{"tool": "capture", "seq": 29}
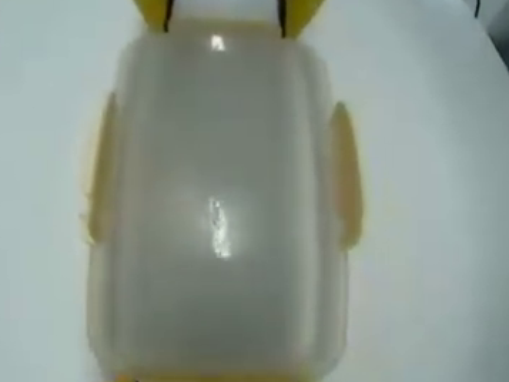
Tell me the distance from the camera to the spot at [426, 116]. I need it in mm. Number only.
174
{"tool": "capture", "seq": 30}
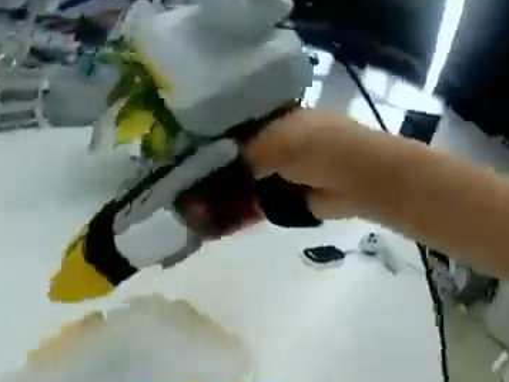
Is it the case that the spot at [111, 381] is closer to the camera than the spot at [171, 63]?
no
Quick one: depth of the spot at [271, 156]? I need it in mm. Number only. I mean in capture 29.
145
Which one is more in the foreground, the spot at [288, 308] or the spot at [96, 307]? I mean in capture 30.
spot at [96, 307]
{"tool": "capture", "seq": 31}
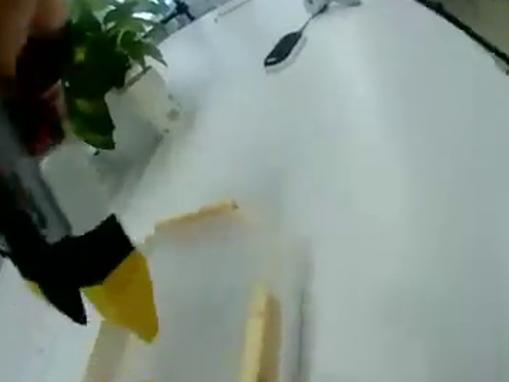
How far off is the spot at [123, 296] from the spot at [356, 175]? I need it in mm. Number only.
207
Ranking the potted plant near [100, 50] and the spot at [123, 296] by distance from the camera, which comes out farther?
potted plant near [100, 50]
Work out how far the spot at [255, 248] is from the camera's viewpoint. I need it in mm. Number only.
249
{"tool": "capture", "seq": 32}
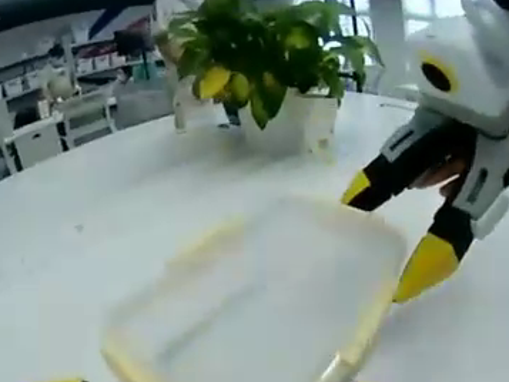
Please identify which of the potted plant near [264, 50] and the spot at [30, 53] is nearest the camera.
potted plant near [264, 50]
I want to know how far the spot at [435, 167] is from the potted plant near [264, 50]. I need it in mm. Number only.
326
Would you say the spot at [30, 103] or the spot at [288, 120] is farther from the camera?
spot at [30, 103]
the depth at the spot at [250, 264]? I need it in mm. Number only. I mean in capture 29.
127
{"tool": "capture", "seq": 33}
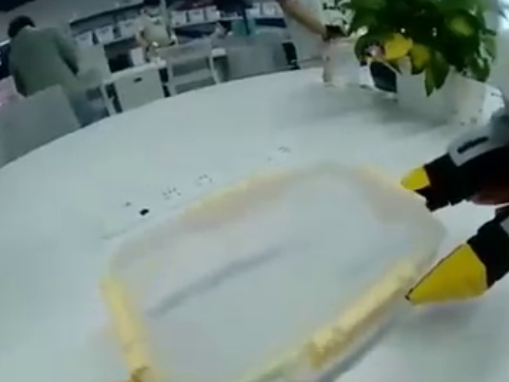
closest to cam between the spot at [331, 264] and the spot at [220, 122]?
spot at [331, 264]
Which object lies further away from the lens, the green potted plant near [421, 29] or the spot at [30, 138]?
spot at [30, 138]
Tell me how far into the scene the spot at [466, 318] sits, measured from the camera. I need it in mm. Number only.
168
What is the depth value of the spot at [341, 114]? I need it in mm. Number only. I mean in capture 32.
944
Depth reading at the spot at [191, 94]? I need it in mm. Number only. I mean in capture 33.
873
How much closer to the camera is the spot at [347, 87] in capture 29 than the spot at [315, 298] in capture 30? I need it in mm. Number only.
261
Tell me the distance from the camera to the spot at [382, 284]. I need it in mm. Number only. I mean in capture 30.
568
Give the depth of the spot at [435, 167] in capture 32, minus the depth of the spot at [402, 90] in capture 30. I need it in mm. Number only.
-3252
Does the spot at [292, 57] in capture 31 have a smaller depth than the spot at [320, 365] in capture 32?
no
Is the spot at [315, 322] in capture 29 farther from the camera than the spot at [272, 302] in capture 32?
no
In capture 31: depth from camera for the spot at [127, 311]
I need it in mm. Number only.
107
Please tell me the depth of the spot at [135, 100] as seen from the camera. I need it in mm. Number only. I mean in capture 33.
2559
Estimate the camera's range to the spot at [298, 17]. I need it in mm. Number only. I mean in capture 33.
1334
